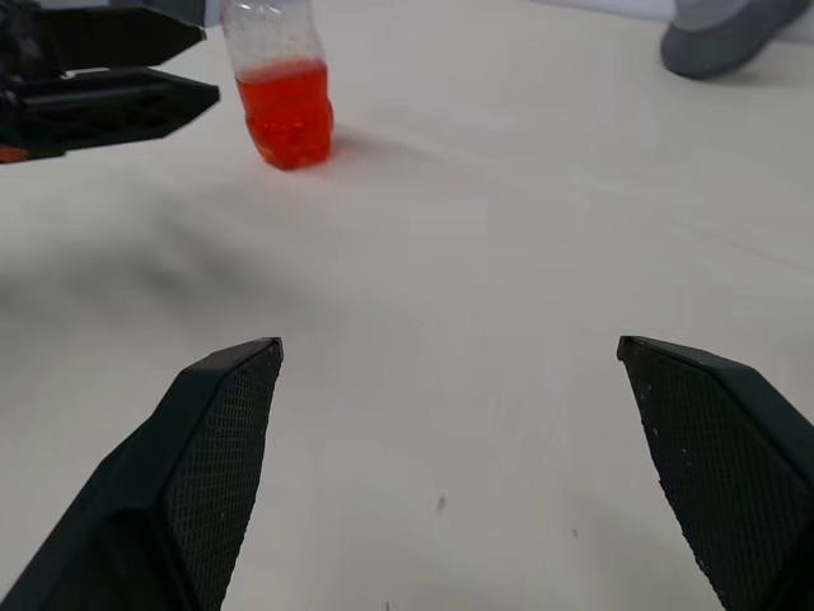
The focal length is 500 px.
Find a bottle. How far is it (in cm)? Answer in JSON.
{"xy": [272, 38], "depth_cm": 31.9}
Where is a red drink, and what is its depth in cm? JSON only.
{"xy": [289, 113], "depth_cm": 34.7}
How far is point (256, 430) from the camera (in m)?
0.087
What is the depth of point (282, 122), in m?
0.351
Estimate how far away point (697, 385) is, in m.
0.076
